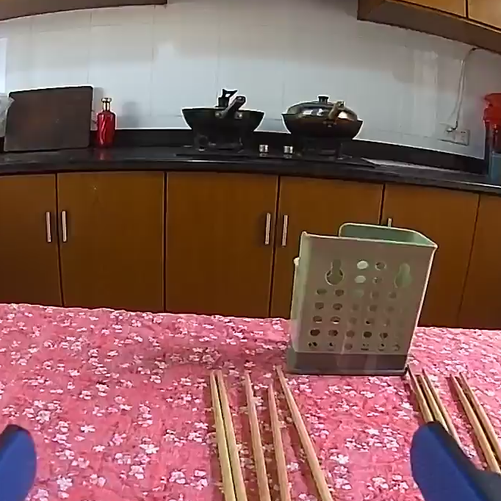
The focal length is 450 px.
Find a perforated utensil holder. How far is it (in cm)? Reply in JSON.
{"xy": [357, 303], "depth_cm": 42.3}
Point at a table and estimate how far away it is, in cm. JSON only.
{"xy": [8, 383], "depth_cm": 39.5}
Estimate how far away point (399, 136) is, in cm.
195.9
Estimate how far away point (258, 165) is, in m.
1.454
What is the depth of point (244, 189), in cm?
148.0
